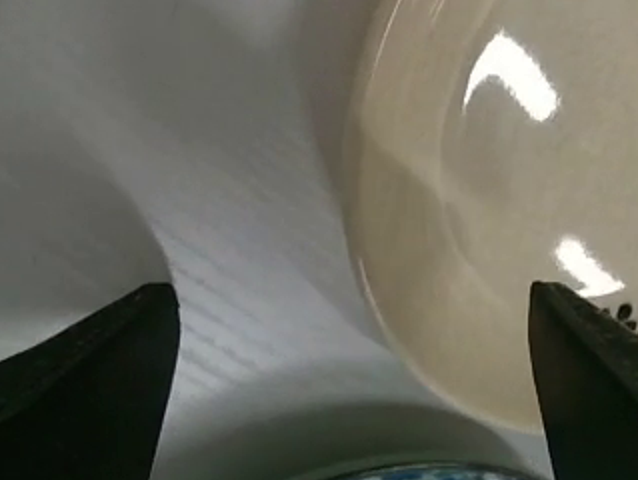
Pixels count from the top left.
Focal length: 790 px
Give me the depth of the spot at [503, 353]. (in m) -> Somewhere near 0.185 metres.
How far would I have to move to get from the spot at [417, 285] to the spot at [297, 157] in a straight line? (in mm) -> Roughly 42 millimetres in a straight line.
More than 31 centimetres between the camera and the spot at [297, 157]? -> no
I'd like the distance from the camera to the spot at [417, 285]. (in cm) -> Depth: 16.7 centimetres.
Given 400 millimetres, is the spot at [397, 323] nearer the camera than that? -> yes
